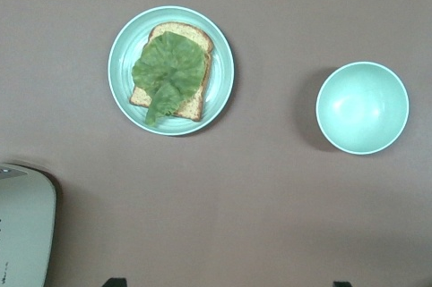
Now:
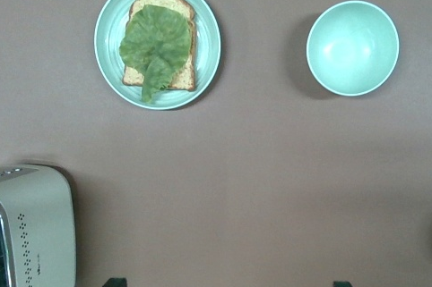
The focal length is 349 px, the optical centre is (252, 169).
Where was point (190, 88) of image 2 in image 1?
[195, 119]
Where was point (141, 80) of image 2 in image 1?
[148, 103]
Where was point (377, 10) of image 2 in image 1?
[392, 75]
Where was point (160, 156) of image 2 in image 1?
[153, 180]
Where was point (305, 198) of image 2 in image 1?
[292, 247]
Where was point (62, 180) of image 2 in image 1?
[49, 187]
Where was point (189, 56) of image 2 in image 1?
[200, 87]
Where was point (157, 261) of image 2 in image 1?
out of view
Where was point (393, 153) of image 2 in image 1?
[388, 216]
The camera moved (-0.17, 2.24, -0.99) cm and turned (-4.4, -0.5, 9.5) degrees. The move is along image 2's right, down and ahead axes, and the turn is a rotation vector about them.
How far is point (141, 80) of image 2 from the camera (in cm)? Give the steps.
Same point in image 1: (148, 103)
Lens distortion: small
Corrected for the turn = (148, 103) rotated by (4.4, 0.5, -9.5) degrees = (138, 93)
Shift in y = 93 - 80 = 13 px
Pixels from centre = 93 - 169 = -76 px
Depth = (focal length * move down - pixels from centre * move ahead) / shift = (349 * 2.24 - (-76) * (-0.99)) / 13 = (781.76 - 75.24) / 13 = 706.52 / 13 = 54.3 cm
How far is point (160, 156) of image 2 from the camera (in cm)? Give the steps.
Same point in image 1: (153, 180)
Lens distortion: small
Corrected for the turn = (153, 180) rotated by (4.4, 0.5, -9.5) degrees = (157, 169)
Shift in y = 169 - 156 = 13 px
Pixels from centre = 169 - 169 = 0 px
Depth = (focal length * move down - pixels from centre * move ahead) / shift = (349 * 2.24 - 0 * (-0.99)) / 13 = (781.76 - 0) / 13 = 781.76 / 13 = 60.1 cm
